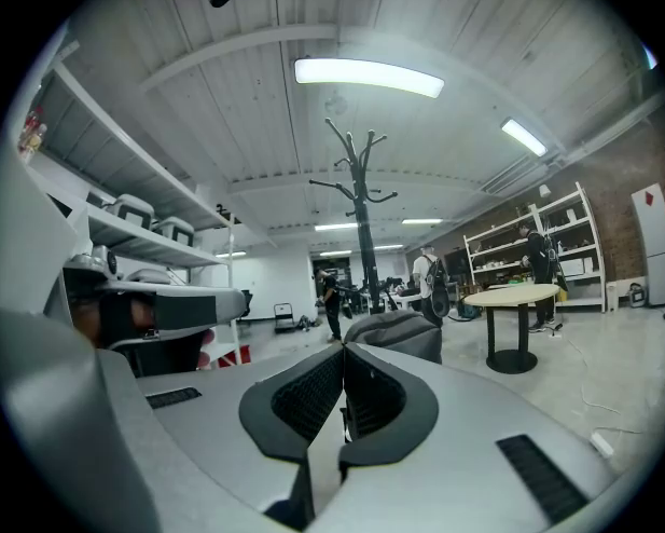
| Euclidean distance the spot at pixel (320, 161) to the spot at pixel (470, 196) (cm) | 357.7 |
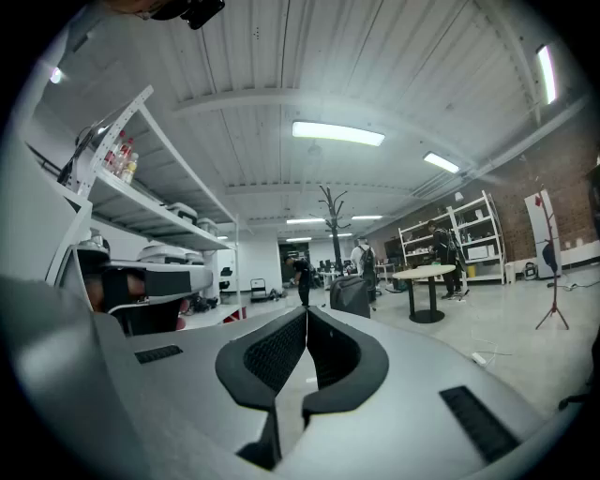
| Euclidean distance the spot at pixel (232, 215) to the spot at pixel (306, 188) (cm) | 197.7 |
